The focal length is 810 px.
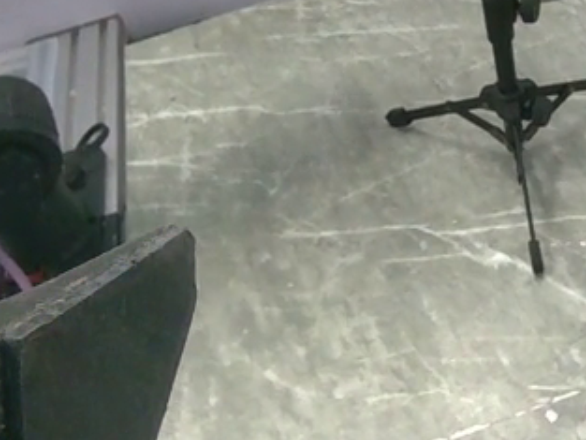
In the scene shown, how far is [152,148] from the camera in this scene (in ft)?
2.429

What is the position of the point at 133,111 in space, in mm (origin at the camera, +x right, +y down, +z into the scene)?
(-141, -101, 782)

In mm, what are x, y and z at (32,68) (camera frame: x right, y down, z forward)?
(-253, -153, 864)

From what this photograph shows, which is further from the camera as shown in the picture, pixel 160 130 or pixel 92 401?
pixel 160 130

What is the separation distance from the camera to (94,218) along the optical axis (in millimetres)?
679

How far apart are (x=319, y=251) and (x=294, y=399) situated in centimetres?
11.6

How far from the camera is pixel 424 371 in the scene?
1.720 ft

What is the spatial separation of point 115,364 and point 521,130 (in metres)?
0.500

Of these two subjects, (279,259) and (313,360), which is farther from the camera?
(279,259)

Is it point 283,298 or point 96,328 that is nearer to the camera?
point 96,328

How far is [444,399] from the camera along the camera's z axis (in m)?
0.509

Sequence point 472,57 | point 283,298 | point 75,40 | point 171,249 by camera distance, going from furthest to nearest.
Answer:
point 75,40, point 472,57, point 283,298, point 171,249

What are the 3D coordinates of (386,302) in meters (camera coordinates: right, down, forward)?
(0.066, 0.056, 0.565)

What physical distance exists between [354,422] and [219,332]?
0.125 m

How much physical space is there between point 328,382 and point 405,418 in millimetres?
59

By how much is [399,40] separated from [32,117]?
32.1 cm

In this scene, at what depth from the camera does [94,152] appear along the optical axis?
0.723 meters

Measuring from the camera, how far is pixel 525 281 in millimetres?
540

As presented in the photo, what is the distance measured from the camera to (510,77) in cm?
54.4

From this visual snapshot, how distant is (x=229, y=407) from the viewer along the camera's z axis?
1.823 ft

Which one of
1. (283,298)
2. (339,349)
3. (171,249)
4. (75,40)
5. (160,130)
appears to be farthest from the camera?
(75,40)

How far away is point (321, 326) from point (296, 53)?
0.303 metres

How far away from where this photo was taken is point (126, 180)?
724 millimetres
